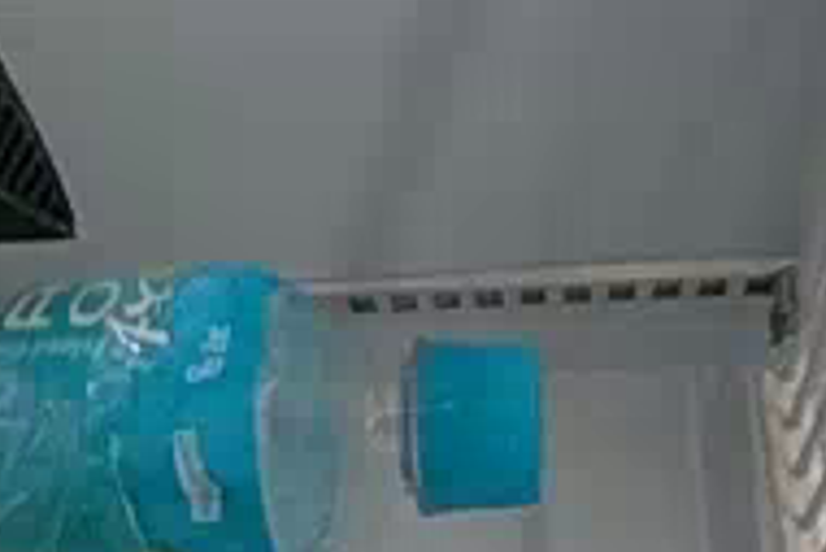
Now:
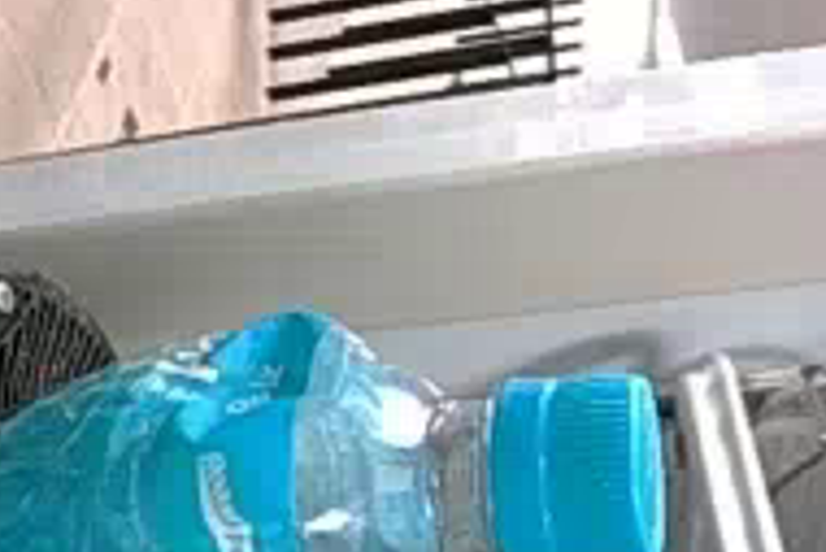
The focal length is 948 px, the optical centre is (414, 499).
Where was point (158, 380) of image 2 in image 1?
moved
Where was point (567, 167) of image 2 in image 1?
out of view
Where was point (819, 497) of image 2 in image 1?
out of view
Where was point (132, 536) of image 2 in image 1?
moved
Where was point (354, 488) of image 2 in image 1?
moved
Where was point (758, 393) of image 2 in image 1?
out of view
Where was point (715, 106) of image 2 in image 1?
out of view
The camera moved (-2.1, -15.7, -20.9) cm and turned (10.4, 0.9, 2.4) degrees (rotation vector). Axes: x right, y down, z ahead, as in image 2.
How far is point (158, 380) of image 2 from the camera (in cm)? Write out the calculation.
Same point in image 1: it moved, so can't triangulate
Depth ≈ 12.4 cm
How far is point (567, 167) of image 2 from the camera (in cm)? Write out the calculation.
Same point in image 1: out of view, so can't triangulate
Depth ≈ 23.7 cm
